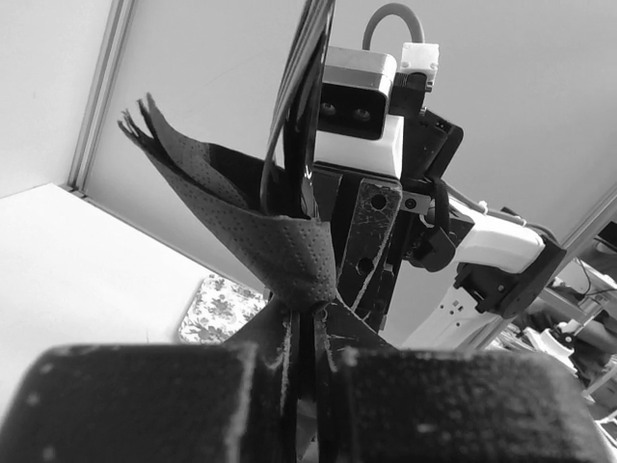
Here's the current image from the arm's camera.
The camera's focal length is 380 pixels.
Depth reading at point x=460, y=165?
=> 76.9 cm
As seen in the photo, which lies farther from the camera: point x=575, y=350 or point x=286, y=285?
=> Point x=575, y=350
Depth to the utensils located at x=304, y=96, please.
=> 9.4 cm
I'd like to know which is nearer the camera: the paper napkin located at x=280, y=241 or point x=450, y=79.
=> The paper napkin located at x=280, y=241
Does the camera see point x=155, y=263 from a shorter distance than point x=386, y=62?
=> Nope
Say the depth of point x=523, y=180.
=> 76.2 cm
